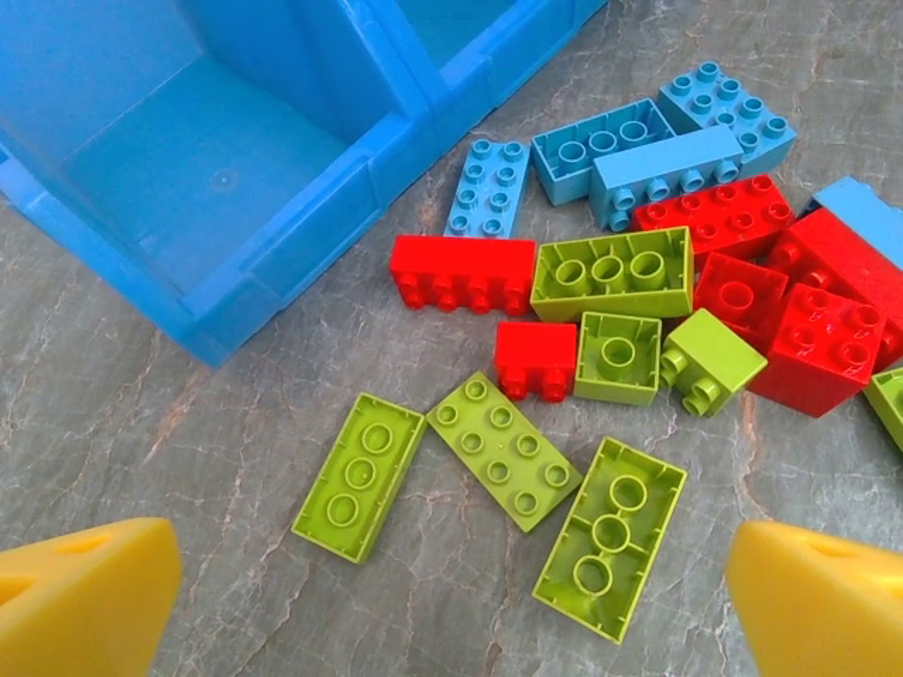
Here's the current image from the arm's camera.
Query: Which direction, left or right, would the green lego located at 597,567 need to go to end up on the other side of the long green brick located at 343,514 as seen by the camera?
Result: Left
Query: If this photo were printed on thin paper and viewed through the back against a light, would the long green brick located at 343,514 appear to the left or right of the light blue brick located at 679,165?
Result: Right
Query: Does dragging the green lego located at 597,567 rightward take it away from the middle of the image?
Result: Yes
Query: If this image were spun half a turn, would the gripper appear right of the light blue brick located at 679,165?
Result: Yes
